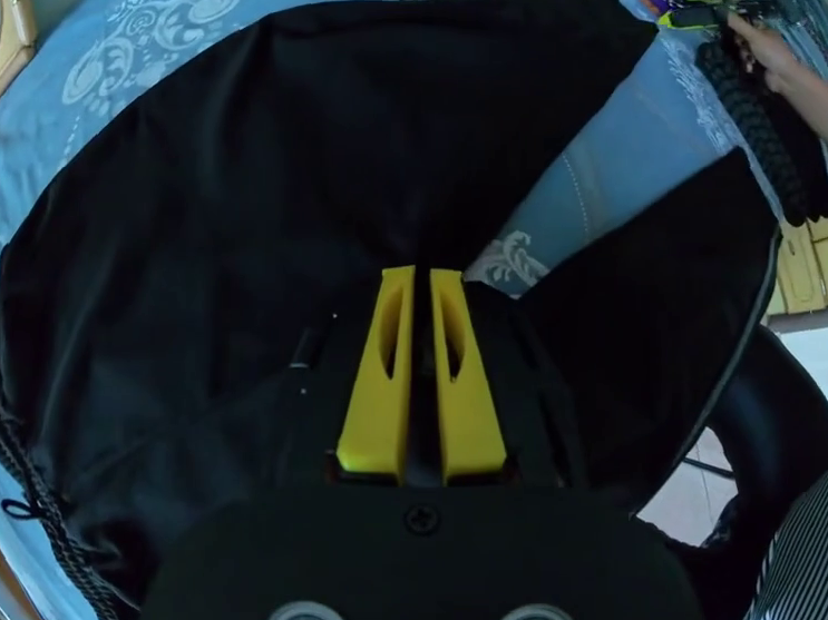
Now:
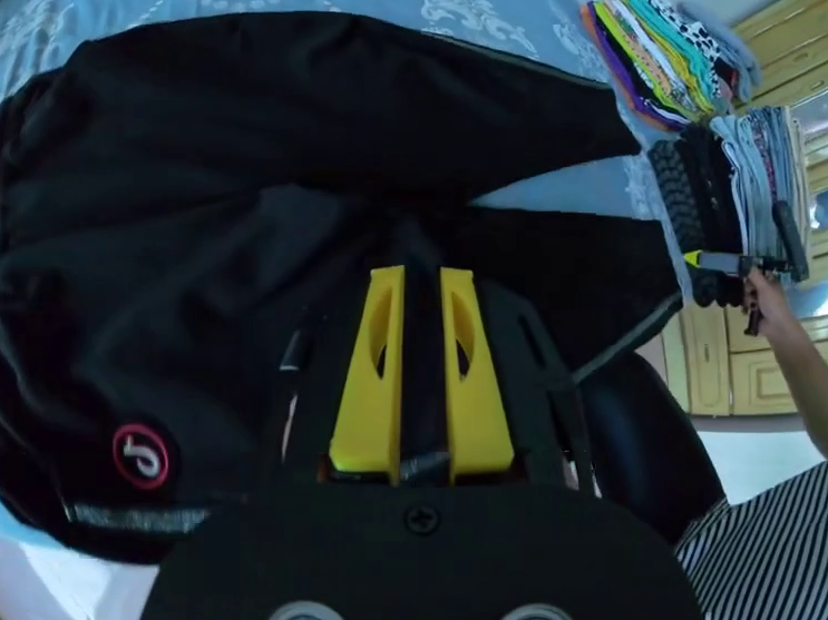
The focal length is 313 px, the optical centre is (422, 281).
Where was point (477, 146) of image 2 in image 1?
[541, 156]
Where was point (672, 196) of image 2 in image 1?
[739, 108]
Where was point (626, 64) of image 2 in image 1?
out of view
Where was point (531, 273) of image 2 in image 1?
[652, 308]
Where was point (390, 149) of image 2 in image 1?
[437, 221]
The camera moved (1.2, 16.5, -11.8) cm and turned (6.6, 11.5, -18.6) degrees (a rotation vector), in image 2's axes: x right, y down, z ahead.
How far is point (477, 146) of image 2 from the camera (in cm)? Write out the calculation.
Same point in image 1: (541, 156)
Lens distortion: too large to triangulate
Depth ≈ 50.7 cm
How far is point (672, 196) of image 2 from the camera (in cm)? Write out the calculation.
Same point in image 1: (739, 108)
Lens distortion: too large to triangulate
Depth ≈ 83.0 cm
